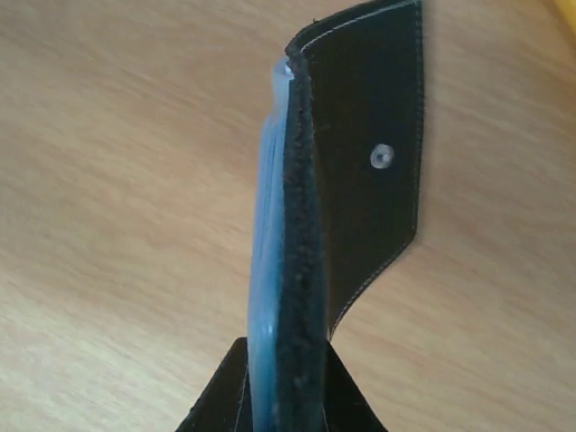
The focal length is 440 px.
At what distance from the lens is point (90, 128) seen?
0.257m

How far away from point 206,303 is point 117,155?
102 mm

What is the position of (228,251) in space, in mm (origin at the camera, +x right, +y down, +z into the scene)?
(-34, 20, 251)

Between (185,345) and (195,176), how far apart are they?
0.096m

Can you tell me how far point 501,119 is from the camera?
0.849ft

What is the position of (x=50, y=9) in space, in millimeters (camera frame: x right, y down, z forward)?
(-148, -129, 264)

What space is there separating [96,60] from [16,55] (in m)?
0.051

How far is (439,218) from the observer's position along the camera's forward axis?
0.254m

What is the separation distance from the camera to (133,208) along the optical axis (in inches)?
9.96

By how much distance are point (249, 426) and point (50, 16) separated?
0.950ft

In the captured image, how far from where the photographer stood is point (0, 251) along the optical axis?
250 millimetres

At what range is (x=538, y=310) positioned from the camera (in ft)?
0.818

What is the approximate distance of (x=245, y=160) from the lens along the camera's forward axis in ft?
0.839

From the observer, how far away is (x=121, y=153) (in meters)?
0.256
